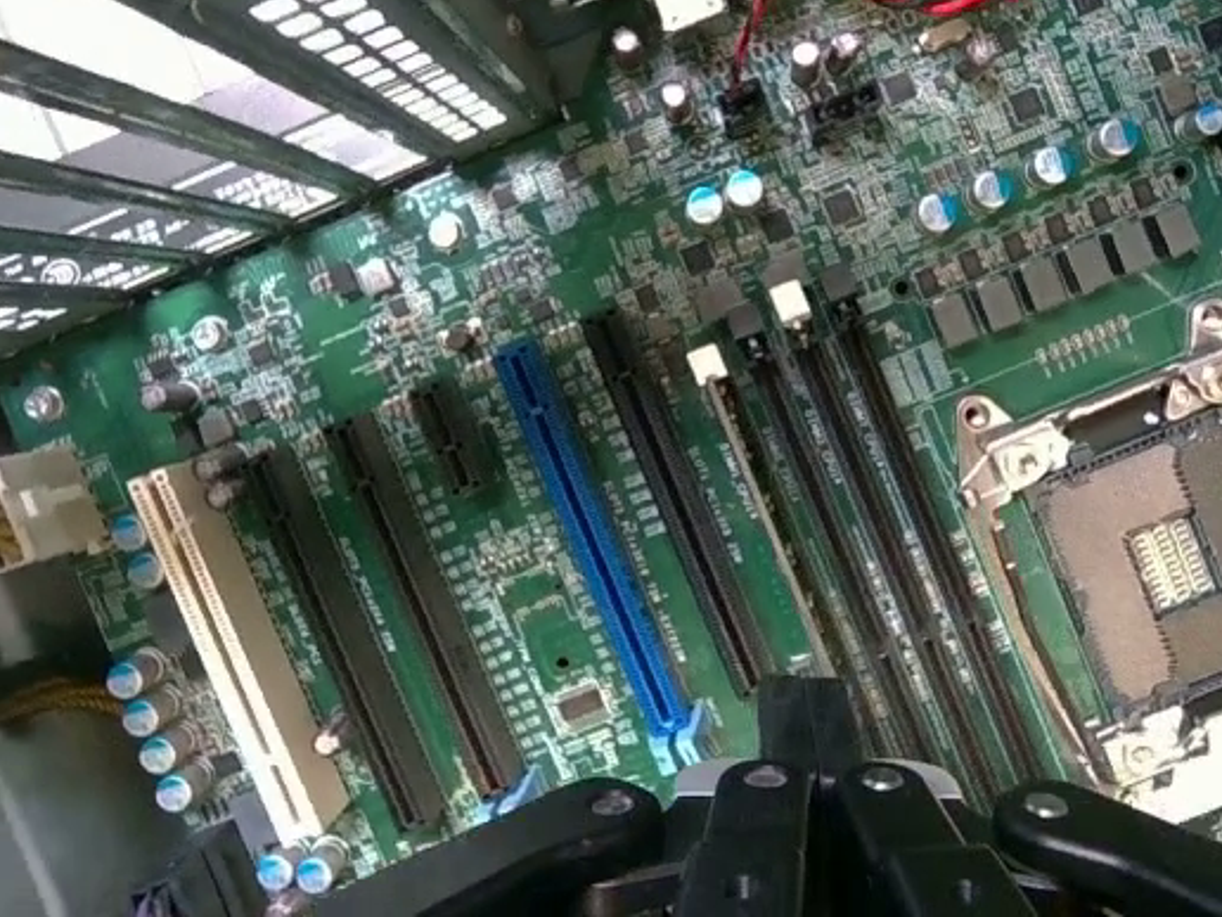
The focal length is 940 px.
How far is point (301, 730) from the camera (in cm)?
20.5
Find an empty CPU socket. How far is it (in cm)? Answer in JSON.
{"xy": [1173, 574], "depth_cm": 20.8}
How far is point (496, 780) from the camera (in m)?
0.203
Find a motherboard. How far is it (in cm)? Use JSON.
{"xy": [924, 186], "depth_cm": 20.6}
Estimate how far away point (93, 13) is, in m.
0.105
